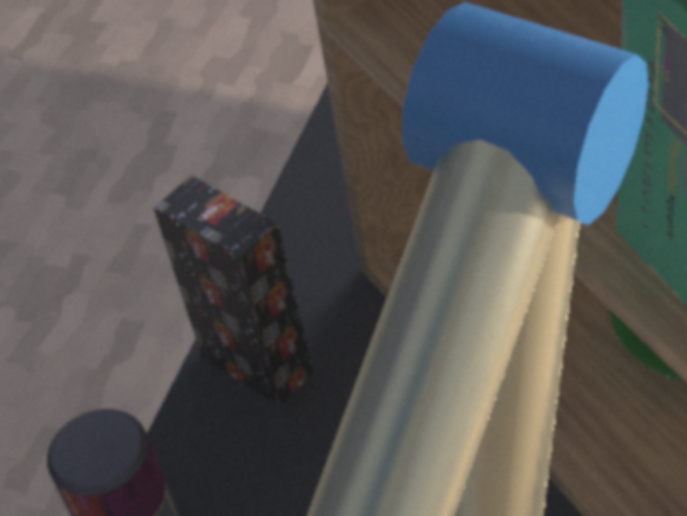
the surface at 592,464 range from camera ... 105.6 cm
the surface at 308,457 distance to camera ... 110.8 cm
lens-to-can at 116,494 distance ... 97.7 cm
